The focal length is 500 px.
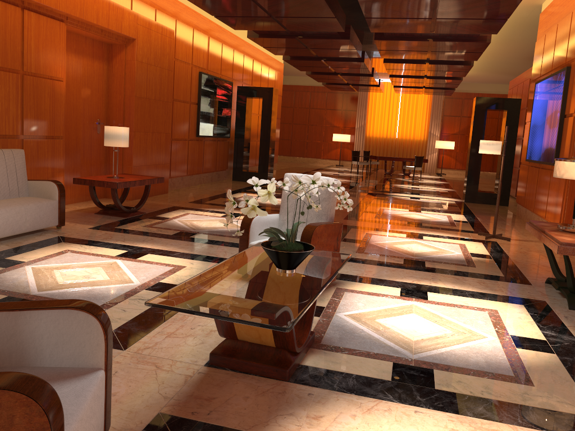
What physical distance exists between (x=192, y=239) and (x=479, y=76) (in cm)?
1748

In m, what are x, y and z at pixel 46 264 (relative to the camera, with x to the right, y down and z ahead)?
(-2.20, 0.63, 4.55)

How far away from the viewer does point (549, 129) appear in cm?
789

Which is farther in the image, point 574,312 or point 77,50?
point 77,50

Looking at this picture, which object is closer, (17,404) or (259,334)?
(17,404)

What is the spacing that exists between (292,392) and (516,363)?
1503 mm

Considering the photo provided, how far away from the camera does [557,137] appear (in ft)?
24.2

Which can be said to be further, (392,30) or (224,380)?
(392,30)

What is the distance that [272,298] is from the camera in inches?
99.9

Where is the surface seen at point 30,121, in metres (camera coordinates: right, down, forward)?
(-3.31, -0.96, 6.41)

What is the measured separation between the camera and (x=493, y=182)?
19853mm

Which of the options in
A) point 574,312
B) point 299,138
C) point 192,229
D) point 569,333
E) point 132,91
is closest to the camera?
point 569,333

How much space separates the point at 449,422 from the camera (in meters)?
2.40

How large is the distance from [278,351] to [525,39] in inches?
505

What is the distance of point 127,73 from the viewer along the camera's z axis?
27.6 feet

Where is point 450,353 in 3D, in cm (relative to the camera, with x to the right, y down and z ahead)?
(104, 102, 319)

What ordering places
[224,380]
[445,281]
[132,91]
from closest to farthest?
[224,380], [445,281], [132,91]

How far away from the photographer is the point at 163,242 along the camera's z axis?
5.73m

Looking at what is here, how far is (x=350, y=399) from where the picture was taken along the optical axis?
8.37 ft

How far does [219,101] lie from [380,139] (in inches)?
505

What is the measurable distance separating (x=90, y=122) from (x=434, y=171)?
17853mm

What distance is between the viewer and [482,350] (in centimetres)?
328

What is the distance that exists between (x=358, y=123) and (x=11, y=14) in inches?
744
